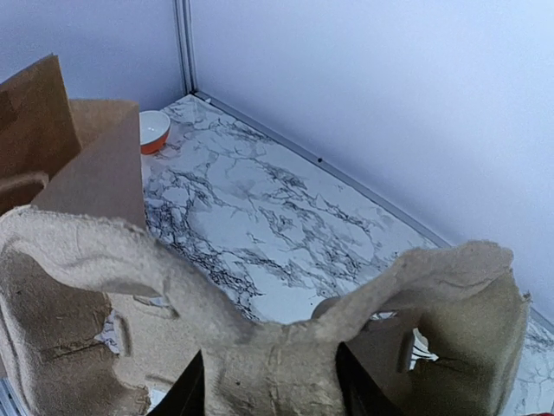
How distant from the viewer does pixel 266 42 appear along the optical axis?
0.544 metres

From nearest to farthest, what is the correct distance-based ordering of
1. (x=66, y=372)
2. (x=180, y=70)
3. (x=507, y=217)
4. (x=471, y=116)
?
(x=66, y=372), (x=471, y=116), (x=507, y=217), (x=180, y=70)

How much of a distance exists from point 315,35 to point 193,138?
34.3cm

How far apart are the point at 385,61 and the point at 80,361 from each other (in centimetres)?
50.1

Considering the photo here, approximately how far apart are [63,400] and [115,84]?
716mm

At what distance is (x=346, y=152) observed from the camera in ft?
1.906

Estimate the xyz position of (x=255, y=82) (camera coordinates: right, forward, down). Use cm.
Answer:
(-3.2, 63.3, -27.6)

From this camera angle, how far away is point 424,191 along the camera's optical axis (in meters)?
0.500

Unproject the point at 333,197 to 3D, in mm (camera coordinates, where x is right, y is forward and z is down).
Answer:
(121, 558, -16)

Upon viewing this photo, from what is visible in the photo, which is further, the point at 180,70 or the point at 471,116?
the point at 180,70

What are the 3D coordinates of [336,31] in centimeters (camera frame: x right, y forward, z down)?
(11.1, 43.3, -29.0)

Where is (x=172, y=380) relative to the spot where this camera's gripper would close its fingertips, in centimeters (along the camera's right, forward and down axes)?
(-3.8, 0.4, 1.5)

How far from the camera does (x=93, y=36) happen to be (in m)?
0.498

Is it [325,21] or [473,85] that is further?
[325,21]

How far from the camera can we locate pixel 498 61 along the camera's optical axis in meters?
0.285

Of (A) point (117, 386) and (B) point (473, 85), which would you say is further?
(B) point (473, 85)

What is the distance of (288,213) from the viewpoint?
0.529 metres

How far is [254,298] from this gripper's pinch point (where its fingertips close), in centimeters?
34.8

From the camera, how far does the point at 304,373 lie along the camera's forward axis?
0.061 metres

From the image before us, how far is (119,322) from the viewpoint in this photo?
0.320 ft

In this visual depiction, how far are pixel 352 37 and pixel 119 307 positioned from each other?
48.6 centimetres

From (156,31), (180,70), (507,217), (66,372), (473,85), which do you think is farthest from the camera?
(180,70)

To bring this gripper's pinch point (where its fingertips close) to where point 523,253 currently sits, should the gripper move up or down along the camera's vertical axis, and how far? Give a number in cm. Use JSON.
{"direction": "down", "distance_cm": 3.4}

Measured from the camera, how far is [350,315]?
0.069m

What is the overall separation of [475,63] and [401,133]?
18.2 cm

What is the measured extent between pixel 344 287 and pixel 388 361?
364mm

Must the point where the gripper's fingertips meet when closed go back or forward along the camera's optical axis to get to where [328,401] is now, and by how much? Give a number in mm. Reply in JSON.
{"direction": "back", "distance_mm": 37}
